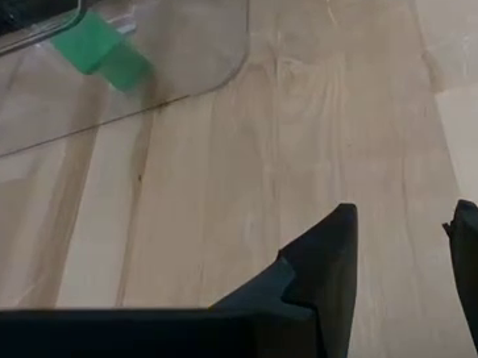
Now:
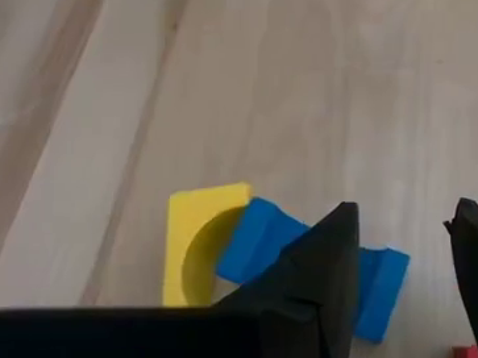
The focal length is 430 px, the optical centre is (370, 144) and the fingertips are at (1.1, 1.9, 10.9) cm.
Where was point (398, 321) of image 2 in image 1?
out of view
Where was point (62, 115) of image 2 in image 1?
[65, 278]
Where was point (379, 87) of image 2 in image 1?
[301, 184]
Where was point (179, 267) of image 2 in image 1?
out of view
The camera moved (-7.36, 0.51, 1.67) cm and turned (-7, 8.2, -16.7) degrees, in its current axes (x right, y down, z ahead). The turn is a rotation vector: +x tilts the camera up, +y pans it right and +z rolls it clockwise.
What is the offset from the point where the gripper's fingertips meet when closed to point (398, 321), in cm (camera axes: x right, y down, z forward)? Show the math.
Match in image 1: out of view, so can't triangulate
Depth by eye ≈ 16.1 cm
Right of the camera = (x − centre x) × depth ÷ focal length = (398 − 370) × 16.1 ÷ 430 = 1.0 cm
Down from the camera = (y − centre y) × depth ÷ focal length = (321 − 144) × 16.1 ÷ 430 = 6.6 cm
From the fingertips = (right, down, depth) − fingertips = (1.0, 6.6, 16.1) − (1.1, 1.9, 10.9) = (-0.1, 4.7, 5.2) cm
Between the fingers? no
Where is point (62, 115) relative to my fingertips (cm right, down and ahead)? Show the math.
Match in image 1: (65, 278)
Lens distortion: small
Without the rotation = (65, 278) rotated by (7, -8.2, 16.7) degrees = (-53, 125)
Shift in x = -53 − 62 = -115 px
Pixels from centre = -53 − 370 = -423 px
Depth = (focal length × move right − pixels from centre × move ahead) ÷ shift = (430 × (-7.36) − (-423) × 1.67) ÷ (-115) = (-3164.8 − (-706.41)) ÷ (-115) = -2458.39 ÷ (-115) = 21.4 cm
Right of the camera ≈ -15.5 cm
Down from the camera ≈ -1.5 cm
From the fingertips = (right, down, depth) − fingertips = (-15.5, -1.5, 21.4) − (1.1, 1.9, 10.9) = (-16.6, -3.4, 10.5) cm
Between the fingers? no
